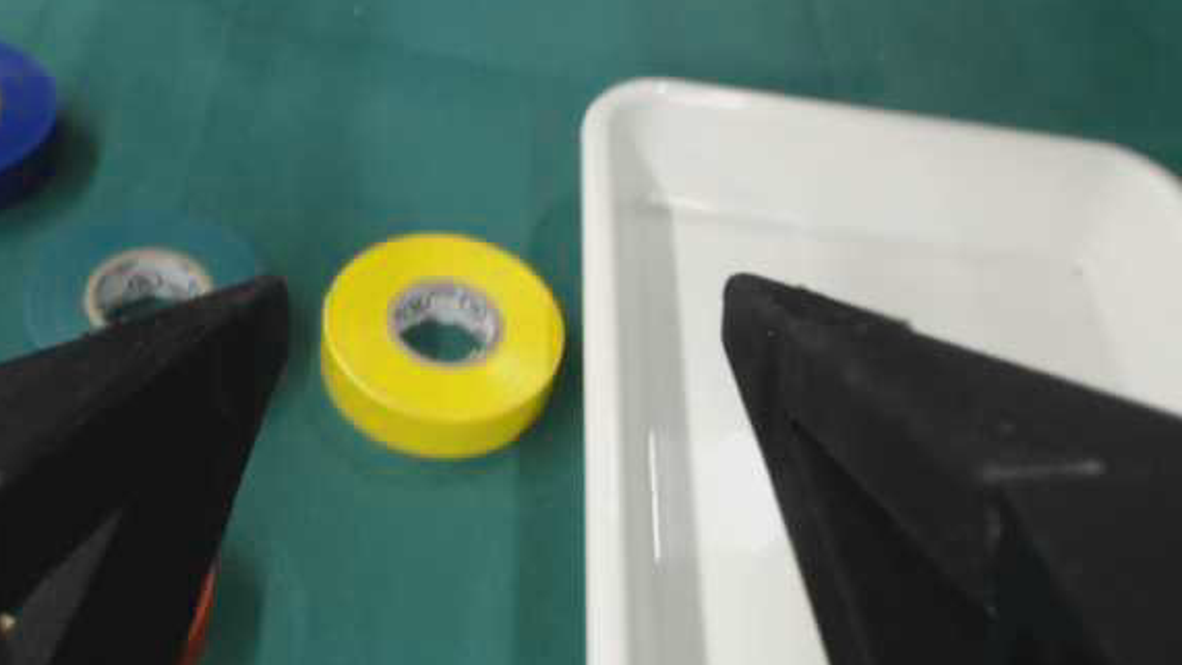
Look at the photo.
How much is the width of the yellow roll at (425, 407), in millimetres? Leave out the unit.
73
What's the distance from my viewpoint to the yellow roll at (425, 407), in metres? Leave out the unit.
0.387
